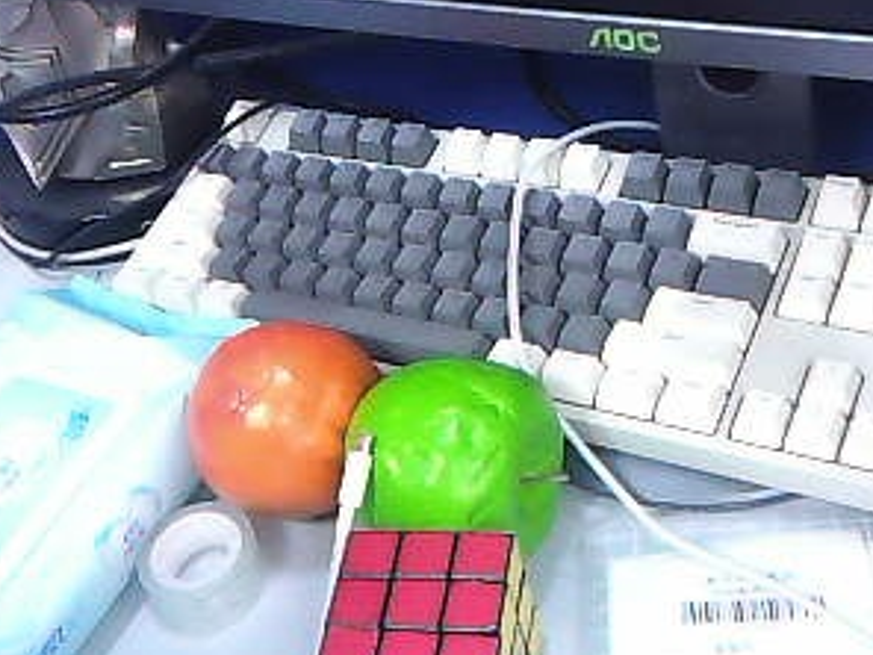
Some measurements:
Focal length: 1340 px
* **object width the green apple:** 3 inches
* **the green apple distance from lens:** 18 inches
